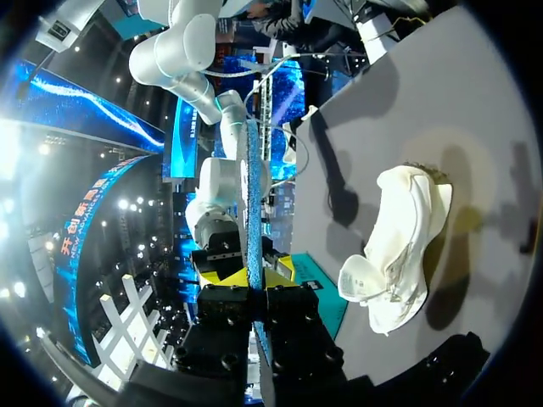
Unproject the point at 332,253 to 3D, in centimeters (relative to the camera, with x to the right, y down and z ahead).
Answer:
(21.3, 16.1, 53.2)

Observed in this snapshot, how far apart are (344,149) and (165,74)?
496 millimetres

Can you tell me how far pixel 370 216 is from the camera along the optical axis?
35.8cm

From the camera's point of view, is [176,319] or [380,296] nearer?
[380,296]

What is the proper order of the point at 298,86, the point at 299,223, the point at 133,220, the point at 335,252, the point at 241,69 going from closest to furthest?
the point at 335,252, the point at 299,223, the point at 241,69, the point at 298,86, the point at 133,220

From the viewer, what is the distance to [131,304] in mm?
3457

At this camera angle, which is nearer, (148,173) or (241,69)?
(241,69)

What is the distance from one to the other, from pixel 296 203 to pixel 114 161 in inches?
201.02

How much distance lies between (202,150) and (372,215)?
2451 mm

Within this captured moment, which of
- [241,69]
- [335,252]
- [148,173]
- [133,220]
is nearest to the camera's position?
[335,252]

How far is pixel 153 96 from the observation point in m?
4.482

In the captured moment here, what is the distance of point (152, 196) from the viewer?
5.316 m

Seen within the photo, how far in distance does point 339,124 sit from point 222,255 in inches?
19.24

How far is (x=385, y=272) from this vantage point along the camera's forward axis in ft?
0.550

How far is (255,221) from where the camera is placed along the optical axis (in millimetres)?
87

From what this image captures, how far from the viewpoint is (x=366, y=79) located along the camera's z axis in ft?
1.018

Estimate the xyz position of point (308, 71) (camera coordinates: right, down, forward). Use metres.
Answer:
(0.666, -2.040, 2.190)

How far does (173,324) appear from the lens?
5378mm

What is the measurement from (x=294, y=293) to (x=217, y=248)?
198 mm

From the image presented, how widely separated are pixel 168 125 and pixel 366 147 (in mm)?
2477

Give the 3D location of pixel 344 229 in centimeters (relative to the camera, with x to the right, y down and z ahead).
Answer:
(22.3, 7.5, 46.8)

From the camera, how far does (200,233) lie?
33.8 centimetres

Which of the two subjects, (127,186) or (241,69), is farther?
(127,186)
